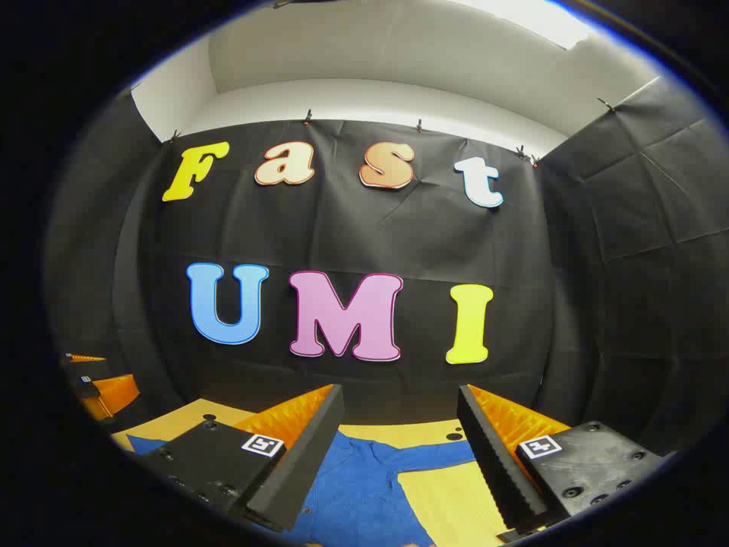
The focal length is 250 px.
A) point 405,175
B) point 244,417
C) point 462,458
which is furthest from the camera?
point 405,175

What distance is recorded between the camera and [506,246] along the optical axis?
908 millimetres

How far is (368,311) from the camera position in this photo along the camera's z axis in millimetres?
808

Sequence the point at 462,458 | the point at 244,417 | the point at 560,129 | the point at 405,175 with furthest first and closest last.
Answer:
1. the point at 560,129
2. the point at 405,175
3. the point at 244,417
4. the point at 462,458

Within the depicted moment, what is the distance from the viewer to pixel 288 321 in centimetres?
82.1

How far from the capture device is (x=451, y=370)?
2.604 feet

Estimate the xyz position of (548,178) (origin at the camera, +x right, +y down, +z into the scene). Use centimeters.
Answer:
(101.4, -63.1, 99.2)

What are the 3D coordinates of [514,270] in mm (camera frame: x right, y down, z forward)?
(623, -20, 883)

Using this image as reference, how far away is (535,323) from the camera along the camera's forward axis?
83.1 centimetres

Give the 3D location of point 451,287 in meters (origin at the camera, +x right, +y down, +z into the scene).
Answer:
(0.313, 0.057, 0.840)

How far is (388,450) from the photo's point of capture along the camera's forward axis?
561mm

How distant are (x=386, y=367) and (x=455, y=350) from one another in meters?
0.26

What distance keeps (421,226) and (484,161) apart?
62.8 centimetres

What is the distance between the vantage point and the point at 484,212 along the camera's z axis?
94.6cm

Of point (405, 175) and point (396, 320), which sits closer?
point (396, 320)

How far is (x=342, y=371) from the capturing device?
0.79 metres

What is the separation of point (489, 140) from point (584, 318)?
1282mm

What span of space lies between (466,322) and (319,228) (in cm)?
67.3

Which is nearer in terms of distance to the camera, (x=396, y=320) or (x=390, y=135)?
(x=396, y=320)

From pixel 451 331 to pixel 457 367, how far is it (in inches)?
6.40

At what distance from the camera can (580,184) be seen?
79.0cm

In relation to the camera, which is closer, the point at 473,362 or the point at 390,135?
the point at 473,362

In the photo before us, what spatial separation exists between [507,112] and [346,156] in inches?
89.68
